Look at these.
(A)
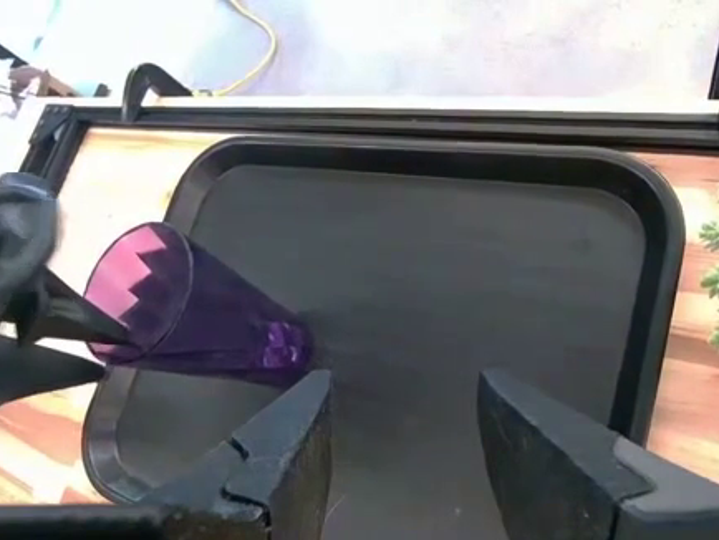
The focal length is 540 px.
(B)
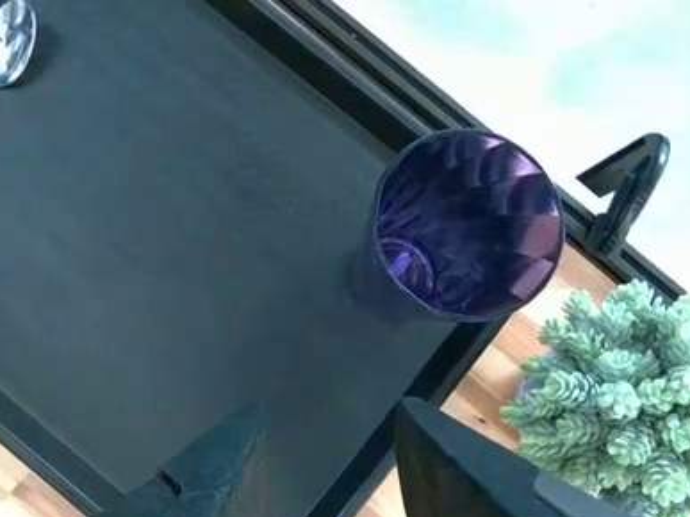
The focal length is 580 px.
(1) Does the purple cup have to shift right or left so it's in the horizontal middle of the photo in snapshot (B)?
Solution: left
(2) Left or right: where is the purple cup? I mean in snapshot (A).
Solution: left
